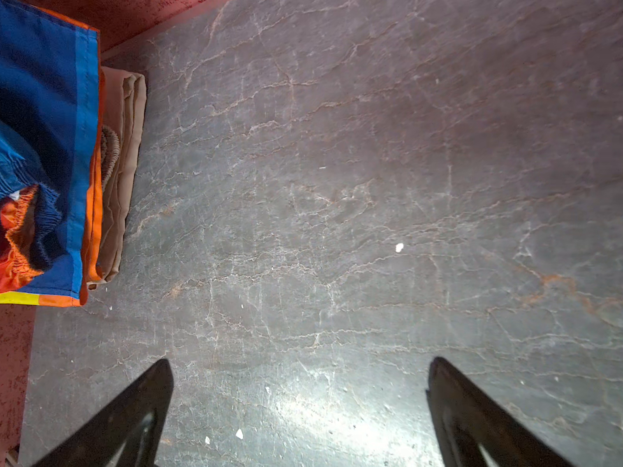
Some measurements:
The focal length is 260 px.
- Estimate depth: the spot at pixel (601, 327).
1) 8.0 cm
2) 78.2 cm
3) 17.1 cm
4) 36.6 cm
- 3
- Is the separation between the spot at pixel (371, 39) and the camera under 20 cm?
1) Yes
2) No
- 2
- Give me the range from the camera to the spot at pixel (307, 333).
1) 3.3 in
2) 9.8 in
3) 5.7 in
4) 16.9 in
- 2
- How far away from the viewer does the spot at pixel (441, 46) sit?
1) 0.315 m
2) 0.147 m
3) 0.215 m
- 3
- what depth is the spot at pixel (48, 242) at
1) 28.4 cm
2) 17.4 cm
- 1
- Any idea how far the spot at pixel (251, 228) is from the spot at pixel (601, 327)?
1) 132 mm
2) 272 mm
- 2
